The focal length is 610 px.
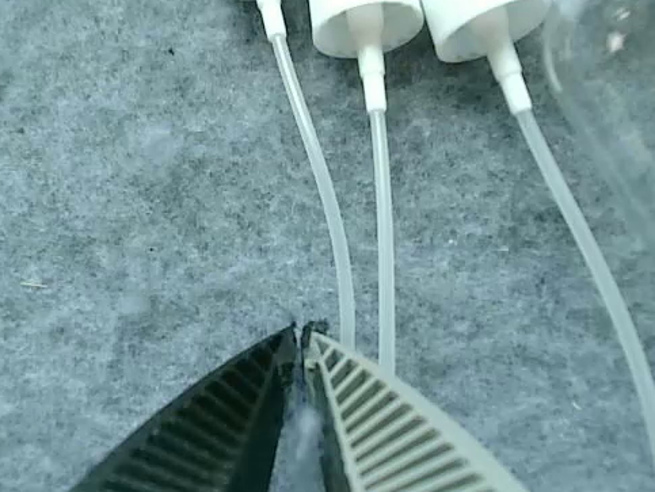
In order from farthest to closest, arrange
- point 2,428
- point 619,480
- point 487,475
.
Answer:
1. point 2,428
2. point 619,480
3. point 487,475

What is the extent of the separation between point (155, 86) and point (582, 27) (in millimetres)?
97

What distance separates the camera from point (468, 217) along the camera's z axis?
13.3 centimetres

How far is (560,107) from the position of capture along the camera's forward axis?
13.2cm

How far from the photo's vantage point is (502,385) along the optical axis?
130mm

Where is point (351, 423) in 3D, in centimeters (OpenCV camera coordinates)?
(0.4, 2.9, 9.9)

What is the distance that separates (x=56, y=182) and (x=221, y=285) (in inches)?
1.95

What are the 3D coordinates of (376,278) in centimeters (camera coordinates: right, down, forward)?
(1.1, 0.7, 13.5)

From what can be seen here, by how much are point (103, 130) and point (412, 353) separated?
90 mm

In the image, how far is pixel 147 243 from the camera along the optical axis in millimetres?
145

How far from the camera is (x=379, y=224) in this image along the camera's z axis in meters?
0.136

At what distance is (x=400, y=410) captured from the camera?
10.0cm

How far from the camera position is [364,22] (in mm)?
122

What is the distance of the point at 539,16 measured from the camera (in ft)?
0.398

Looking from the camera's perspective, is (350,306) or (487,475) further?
(350,306)

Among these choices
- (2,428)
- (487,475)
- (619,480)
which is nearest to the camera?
(487,475)

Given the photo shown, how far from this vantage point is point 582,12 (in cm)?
13.2

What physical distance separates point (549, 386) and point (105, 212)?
0.355 ft

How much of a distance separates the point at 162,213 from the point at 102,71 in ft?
0.127

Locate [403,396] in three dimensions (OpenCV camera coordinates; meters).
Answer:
(0.013, 0.025, 0.103)

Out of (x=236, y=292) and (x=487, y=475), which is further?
(x=236, y=292)

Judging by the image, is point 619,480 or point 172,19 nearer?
point 619,480
